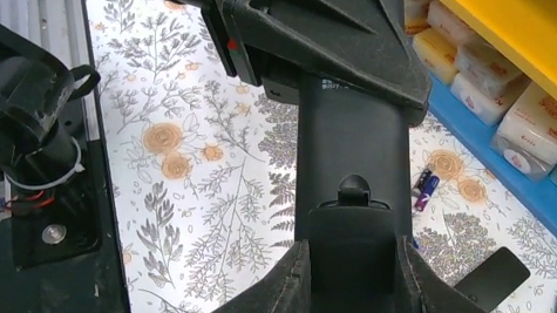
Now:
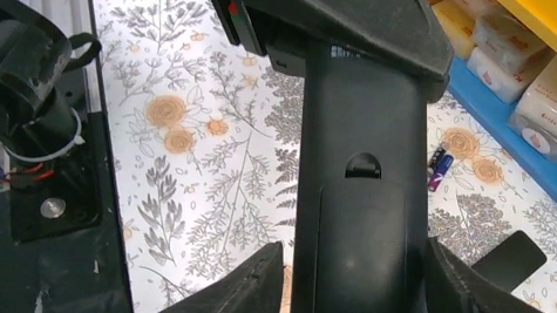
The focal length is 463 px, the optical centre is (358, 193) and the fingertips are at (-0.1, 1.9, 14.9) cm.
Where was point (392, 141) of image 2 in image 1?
[378, 163]
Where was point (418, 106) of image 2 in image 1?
[401, 131]
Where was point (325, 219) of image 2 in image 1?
[320, 237]
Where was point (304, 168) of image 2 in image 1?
[300, 190]
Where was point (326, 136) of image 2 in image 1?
[320, 160]
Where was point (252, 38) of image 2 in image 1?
[249, 71]
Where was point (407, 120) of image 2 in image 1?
[391, 144]
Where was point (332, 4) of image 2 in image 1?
[323, 43]
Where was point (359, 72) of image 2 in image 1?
[347, 101]
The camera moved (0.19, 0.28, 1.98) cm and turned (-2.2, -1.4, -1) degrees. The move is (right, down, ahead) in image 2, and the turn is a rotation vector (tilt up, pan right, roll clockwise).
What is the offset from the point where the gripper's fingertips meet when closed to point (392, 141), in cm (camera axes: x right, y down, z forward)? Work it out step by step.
In image 1: (378, 163)
Lens distortion: small
Corrected for the turn = (378, 163) rotated by (2.2, 1.4, 1) degrees = (390, 145)
Disparity in y = 145 − 141 = 4 px, too small to triangulate
Depth by eye ≈ 15.8 cm
Right of the camera = (x − centre x) × depth ÷ focal length = (392 − 358) × 15.8 ÷ 463 = 1.2 cm
Down from the camera = (y − centre y) × depth ÷ focal length = (141 − 193) × 15.8 ÷ 463 = -1.8 cm
Offset = (right, down, depth) − fingertips = (1.2, -1.8, 15.8) − (-0.1, 1.9, 14.9) = (1.3, -3.7, 0.9) cm
If I closed now, would that point be between the fingertips? no
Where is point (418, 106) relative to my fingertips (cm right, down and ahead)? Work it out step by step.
In image 1: (401, 131)
Lens distortion: small
Corrected for the turn = (401, 131) rotated by (2.2, 1.4, 1) degrees = (414, 113)
Disparity in y = 113 − 106 = 7 px, too small to triangulate
Depth by eye ≈ 16.8 cm
Right of the camera = (x − centre x) × depth ÷ focal length = (418 − 358) × 16.8 ÷ 463 = 2.2 cm
Down from the camera = (y − centre y) × depth ÷ focal length = (106 − 193) × 16.8 ÷ 463 = -3.2 cm
Offset = (right, down, depth) − fingertips = (2.2, -3.2, 16.8) − (-0.1, 1.9, 14.9) = (2.3, -5.1, 1.9) cm
If I closed now, would that point be between the fingertips? no
